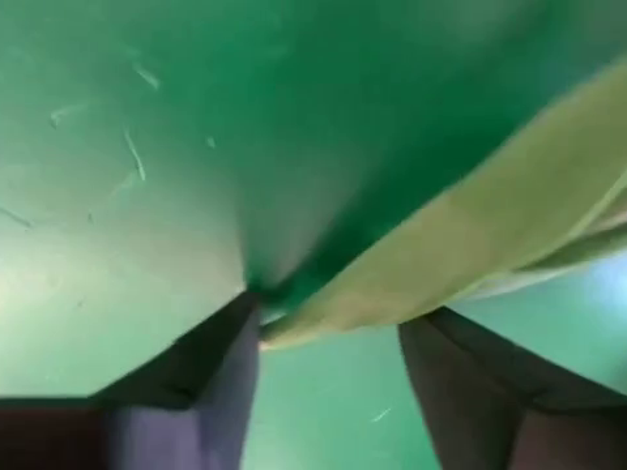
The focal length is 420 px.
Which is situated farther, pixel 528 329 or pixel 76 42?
pixel 528 329

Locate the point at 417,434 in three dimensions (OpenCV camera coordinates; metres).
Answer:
(0.032, 0.063, 0.133)

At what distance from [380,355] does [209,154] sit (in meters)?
0.067

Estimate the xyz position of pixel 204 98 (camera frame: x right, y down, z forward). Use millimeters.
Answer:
(-21, -26, 79)

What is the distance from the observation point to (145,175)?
8.7 cm

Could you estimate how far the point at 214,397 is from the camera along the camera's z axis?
0.209 feet

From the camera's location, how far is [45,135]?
0.271 ft

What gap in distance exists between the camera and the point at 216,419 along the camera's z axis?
0.212ft

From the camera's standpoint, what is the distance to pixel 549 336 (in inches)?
4.09

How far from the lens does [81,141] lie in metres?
0.083

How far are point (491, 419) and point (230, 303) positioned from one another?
5.3cm

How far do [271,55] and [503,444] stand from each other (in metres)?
0.077

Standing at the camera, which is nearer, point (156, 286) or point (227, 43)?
point (227, 43)

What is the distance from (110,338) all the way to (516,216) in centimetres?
10.1

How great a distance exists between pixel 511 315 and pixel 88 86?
103 mm

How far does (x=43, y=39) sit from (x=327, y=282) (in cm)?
7.2

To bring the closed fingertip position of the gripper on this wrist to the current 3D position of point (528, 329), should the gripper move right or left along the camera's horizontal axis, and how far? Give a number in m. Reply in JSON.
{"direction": "right", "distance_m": 0.046}

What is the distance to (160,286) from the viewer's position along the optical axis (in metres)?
0.103

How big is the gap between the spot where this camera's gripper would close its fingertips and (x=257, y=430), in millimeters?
48

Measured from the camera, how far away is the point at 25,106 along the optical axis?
0.261 feet

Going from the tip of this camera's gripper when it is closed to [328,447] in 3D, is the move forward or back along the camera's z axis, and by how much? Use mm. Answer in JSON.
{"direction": "forward", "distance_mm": 22}

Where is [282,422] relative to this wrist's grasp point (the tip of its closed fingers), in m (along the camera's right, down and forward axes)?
(-0.015, 0.037, 0.013)

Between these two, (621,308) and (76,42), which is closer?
(76,42)

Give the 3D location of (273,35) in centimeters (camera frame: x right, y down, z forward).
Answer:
(-0.7, -3.5, 7.4)

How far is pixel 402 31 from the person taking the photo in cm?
7.3
